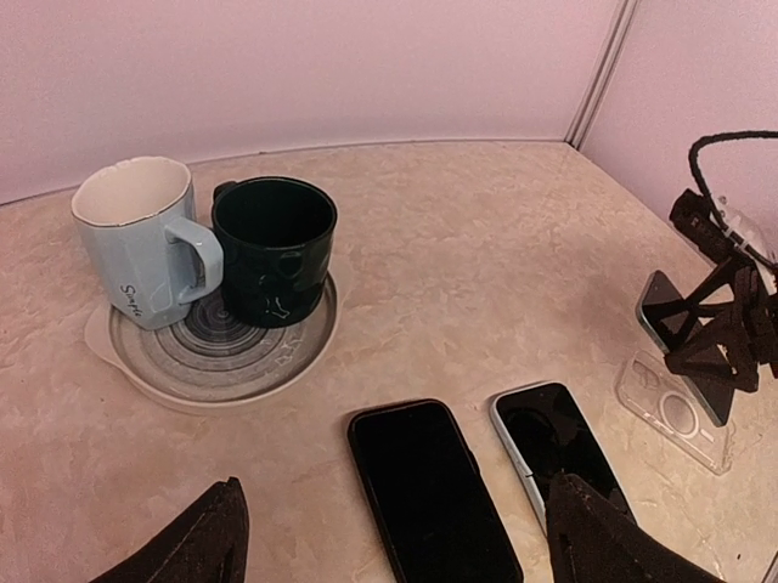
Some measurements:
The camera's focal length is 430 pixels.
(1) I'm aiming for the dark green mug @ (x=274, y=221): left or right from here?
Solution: left
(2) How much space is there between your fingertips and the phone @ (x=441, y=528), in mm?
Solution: 176 mm
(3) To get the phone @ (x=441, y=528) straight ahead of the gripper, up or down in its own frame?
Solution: down
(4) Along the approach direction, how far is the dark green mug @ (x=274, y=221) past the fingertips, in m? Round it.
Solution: 0.26 m
